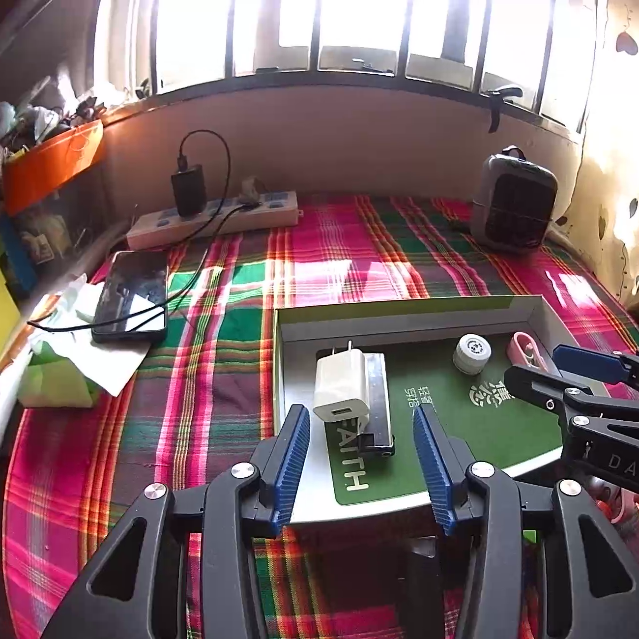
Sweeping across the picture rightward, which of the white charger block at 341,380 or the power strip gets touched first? the power strip
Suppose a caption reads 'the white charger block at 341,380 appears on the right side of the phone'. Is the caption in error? no
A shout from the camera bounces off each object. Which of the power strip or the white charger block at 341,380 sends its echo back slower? the power strip
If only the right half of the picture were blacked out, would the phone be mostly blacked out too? no
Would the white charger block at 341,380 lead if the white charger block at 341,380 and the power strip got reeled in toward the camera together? yes
